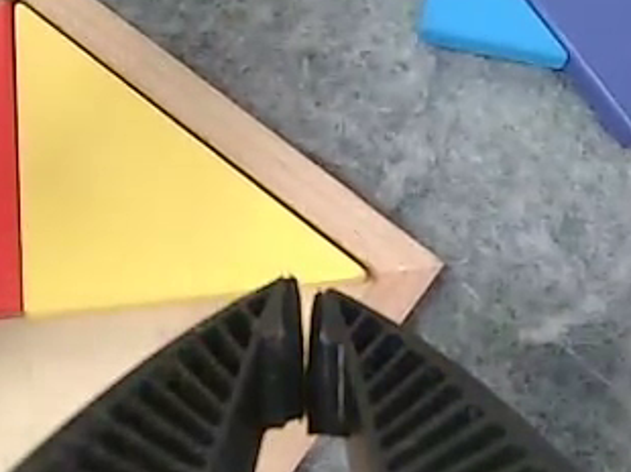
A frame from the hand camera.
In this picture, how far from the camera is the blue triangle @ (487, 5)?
about 0.208 meters
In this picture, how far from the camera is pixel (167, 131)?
about 0.201 meters
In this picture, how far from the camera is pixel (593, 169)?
about 0.209 meters
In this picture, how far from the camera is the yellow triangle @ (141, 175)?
about 0.199 meters
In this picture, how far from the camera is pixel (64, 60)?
about 0.204 meters
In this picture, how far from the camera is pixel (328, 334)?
about 0.120 meters
